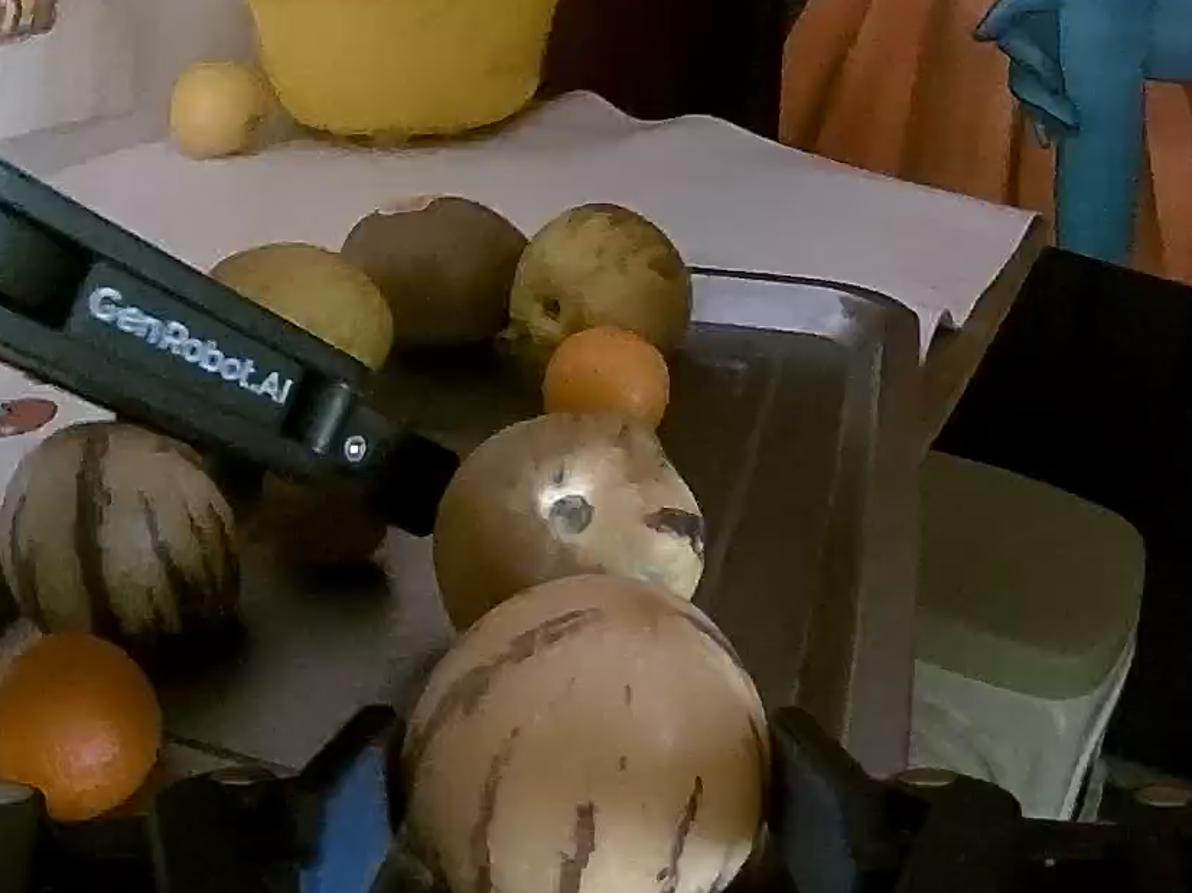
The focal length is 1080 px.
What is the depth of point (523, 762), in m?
0.12
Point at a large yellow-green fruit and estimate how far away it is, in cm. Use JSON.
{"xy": [310, 287], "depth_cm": 27.0}
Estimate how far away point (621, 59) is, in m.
0.80
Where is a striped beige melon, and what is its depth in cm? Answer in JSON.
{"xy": [583, 750], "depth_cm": 11.9}
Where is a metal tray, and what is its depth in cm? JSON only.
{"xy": [791, 419], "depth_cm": 30.6}
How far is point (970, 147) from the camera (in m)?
0.78
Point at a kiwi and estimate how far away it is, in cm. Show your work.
Pixel: (446, 256)
Opposite edges: (424, 200), (452, 346)
Apparent size = √((452 - 424)² + (346 - 200)²) = 149 px
True size ≈ 4.6 cm
Distance = focal length · true size / apparent size = 1080 · 4.6 / 149 = 33.3 cm
